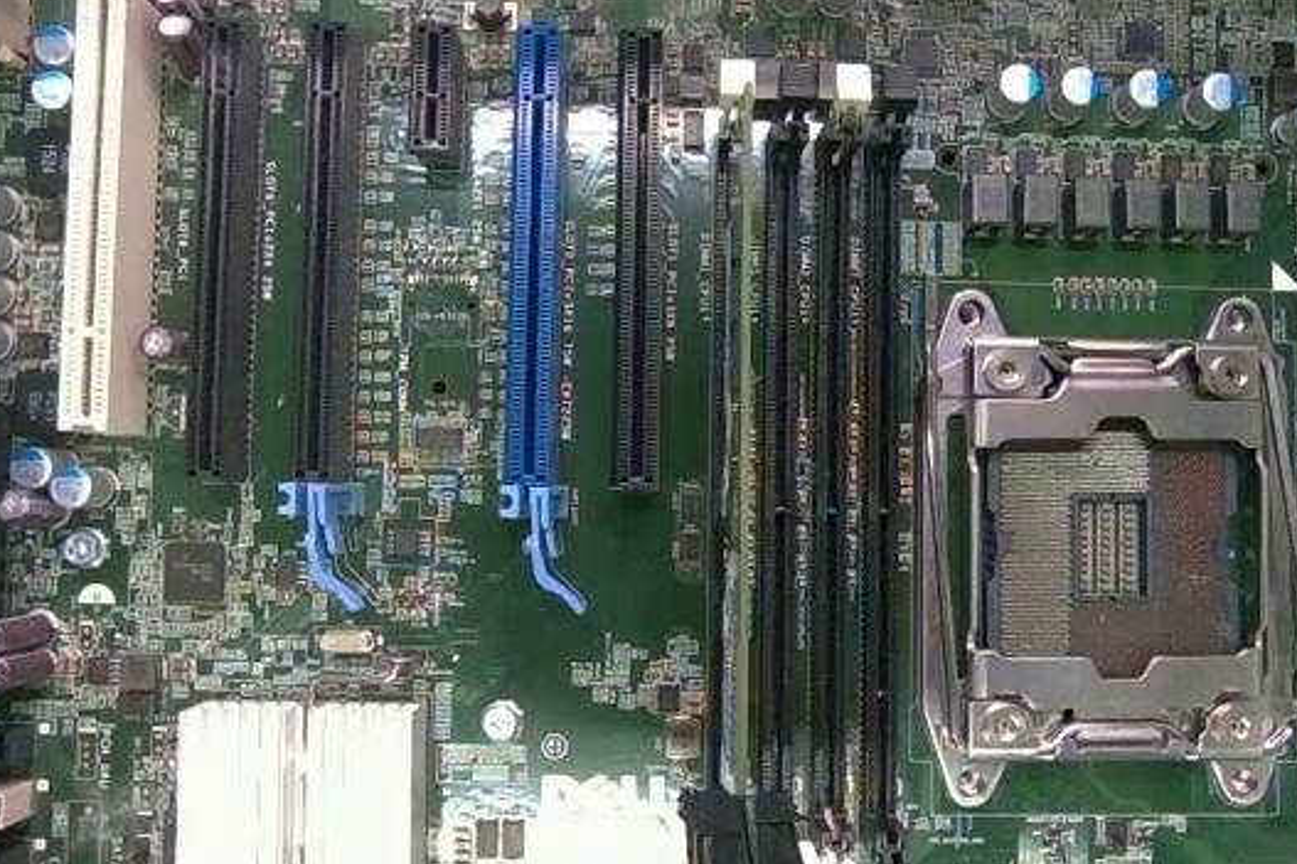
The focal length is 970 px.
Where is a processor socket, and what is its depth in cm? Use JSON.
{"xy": [1116, 528], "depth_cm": 19.4}
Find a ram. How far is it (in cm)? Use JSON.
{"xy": [746, 454], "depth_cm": 19.1}
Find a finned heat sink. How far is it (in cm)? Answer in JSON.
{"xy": [299, 811], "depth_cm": 18.1}
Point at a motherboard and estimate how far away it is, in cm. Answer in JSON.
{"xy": [414, 601], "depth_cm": 19.1}
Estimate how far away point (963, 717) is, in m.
0.191
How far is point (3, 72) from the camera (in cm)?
19.3
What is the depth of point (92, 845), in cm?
18.7
